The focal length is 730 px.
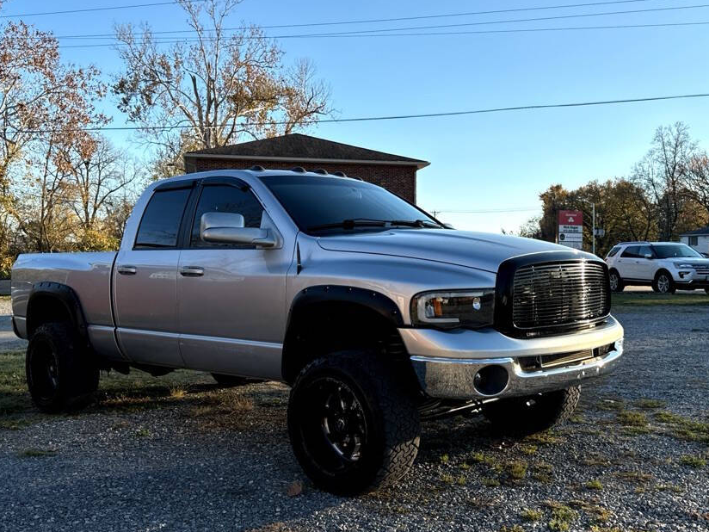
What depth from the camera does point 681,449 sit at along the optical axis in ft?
16.4

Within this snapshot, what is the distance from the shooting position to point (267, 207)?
5096 mm

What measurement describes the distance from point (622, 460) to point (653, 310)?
14035mm

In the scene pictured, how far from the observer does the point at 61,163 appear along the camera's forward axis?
1567 inches

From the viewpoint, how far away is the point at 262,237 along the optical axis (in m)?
4.77

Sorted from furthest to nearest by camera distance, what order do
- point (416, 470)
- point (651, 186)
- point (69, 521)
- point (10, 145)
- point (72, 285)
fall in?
point (651, 186), point (10, 145), point (72, 285), point (416, 470), point (69, 521)

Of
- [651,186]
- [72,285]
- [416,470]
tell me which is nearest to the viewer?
[416,470]

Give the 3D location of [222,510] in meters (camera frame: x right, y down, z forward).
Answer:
(-0.72, 1.34, 4.01)

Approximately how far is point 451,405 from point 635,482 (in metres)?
1.18

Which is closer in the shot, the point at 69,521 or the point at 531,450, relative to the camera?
the point at 69,521

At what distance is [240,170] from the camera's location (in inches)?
222

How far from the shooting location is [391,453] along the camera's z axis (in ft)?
13.0

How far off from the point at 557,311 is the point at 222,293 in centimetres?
227

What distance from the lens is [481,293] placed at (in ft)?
13.2

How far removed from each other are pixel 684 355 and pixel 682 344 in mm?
1317

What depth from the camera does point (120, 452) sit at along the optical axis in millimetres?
5266

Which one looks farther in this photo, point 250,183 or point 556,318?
point 250,183

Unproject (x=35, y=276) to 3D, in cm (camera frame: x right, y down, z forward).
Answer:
(-301, 10, 699)

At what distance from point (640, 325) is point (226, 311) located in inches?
426

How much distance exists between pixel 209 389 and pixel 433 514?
427 centimetres

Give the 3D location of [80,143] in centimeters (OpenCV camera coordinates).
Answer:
(-1462, -653, 3968)

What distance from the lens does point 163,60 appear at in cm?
4835

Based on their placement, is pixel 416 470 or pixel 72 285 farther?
pixel 72 285
